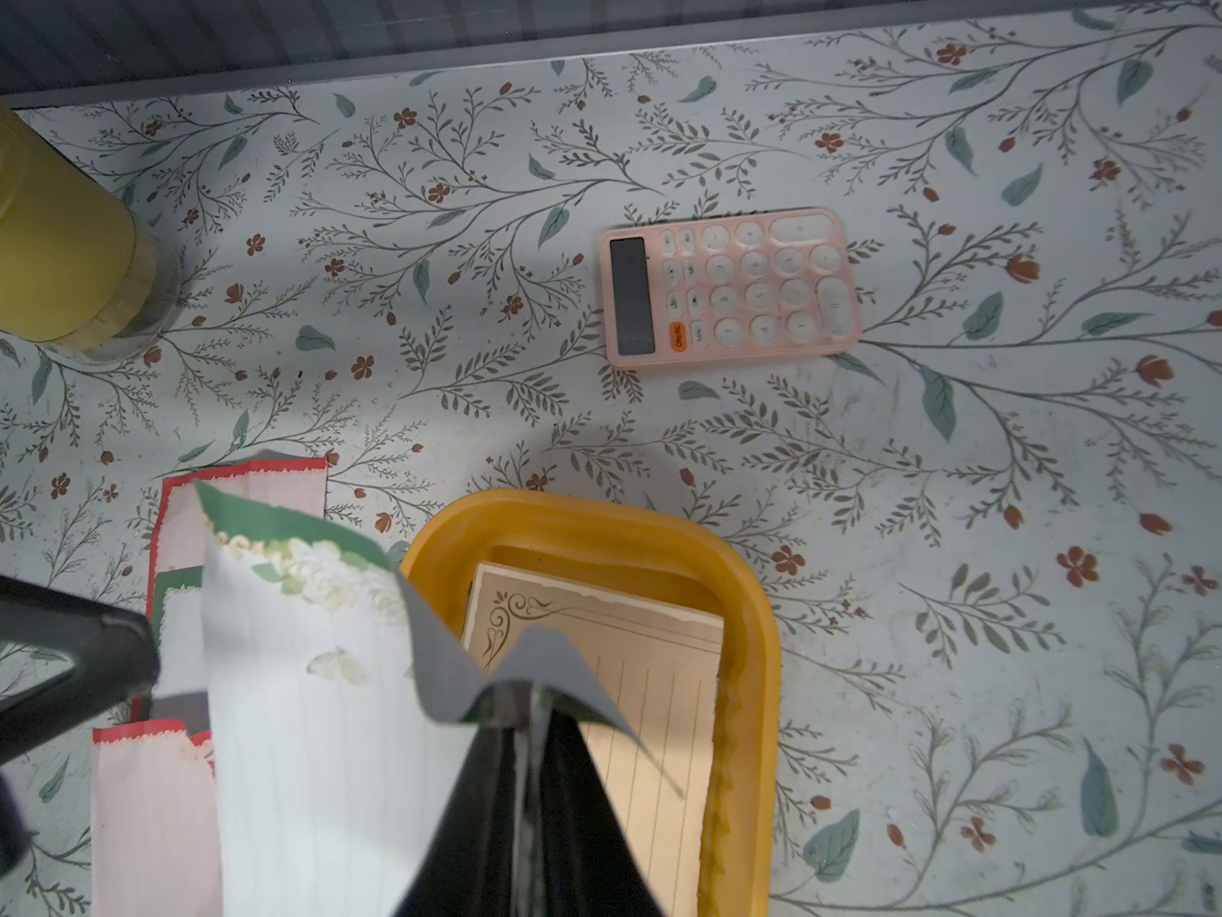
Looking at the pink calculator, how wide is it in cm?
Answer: 8.7 cm.
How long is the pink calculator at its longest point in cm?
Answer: 14.4 cm.
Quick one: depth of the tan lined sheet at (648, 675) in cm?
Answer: 25.6 cm.
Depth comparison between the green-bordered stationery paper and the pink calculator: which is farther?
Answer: The pink calculator.
